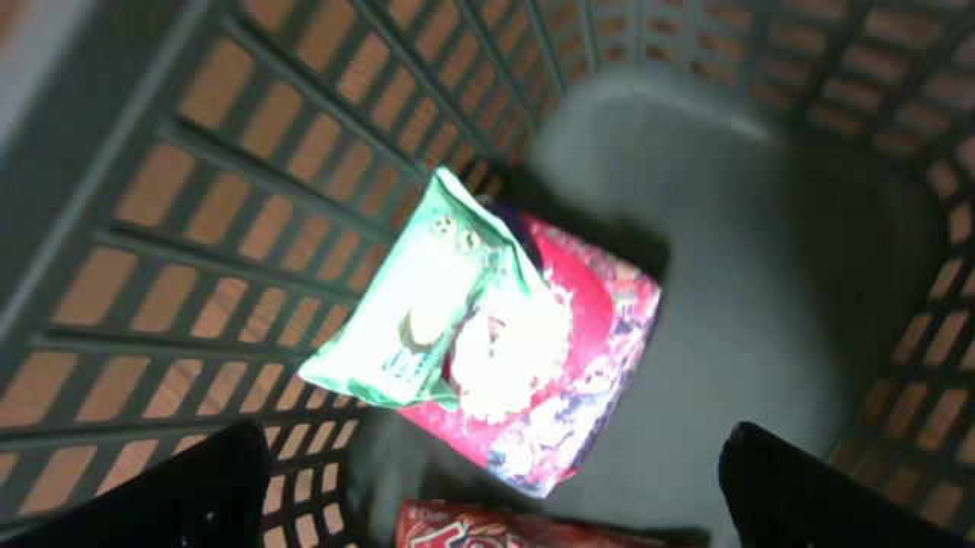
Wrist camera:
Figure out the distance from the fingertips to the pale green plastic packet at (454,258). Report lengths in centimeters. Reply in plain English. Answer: Distance from the claw tips to the pale green plastic packet at (454,258) is estimated at 15.1cm.
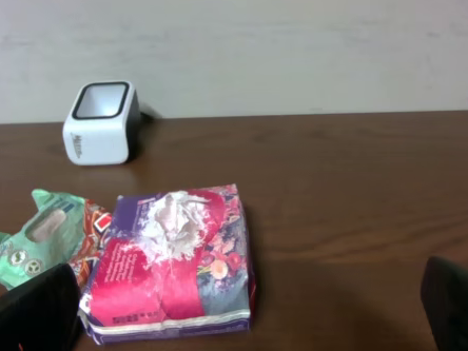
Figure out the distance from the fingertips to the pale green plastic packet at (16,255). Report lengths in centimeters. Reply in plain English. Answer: Distance from the claw tips to the pale green plastic packet at (16,255) is estimated at 27.1cm.
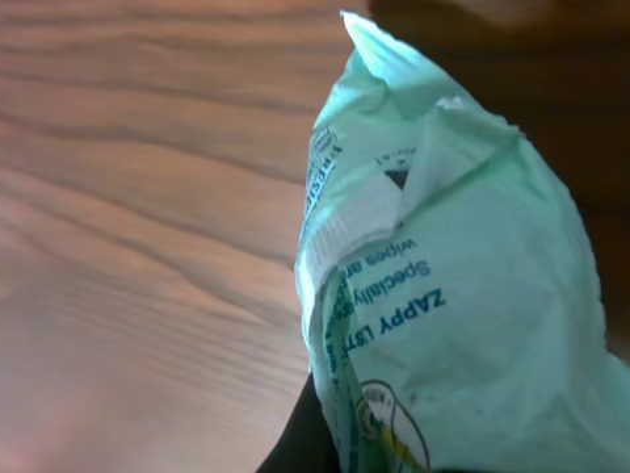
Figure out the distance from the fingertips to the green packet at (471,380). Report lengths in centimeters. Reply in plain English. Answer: Distance from the claw tips to the green packet at (471,380) is estimated at 4.2cm.
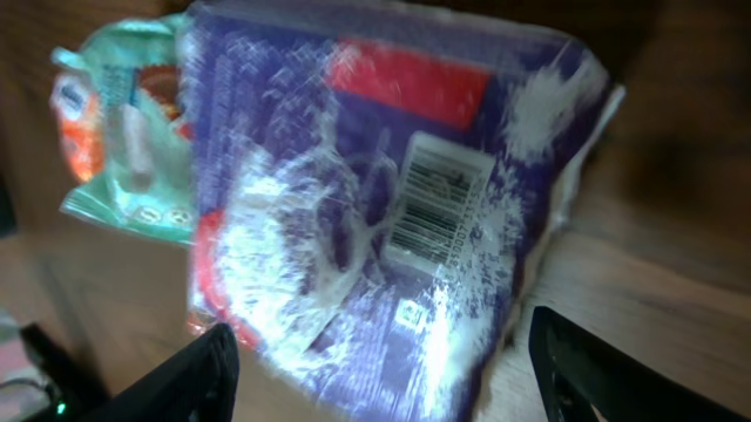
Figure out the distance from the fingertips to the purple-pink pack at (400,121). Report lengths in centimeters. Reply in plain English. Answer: Distance from the claw tips to the purple-pink pack at (400,121) is estimated at 5.7cm.
